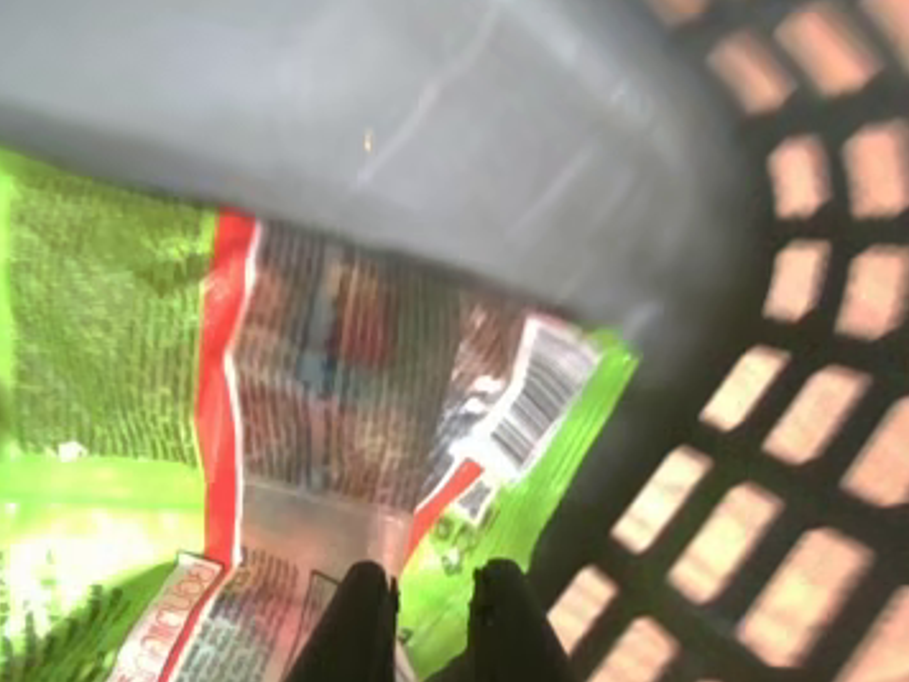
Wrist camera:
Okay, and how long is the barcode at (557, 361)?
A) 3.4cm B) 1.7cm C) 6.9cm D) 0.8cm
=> A
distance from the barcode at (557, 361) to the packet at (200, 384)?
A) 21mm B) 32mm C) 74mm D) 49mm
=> C
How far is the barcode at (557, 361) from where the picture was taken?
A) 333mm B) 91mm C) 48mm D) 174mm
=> D
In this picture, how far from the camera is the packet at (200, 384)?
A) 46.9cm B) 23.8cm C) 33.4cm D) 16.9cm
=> D
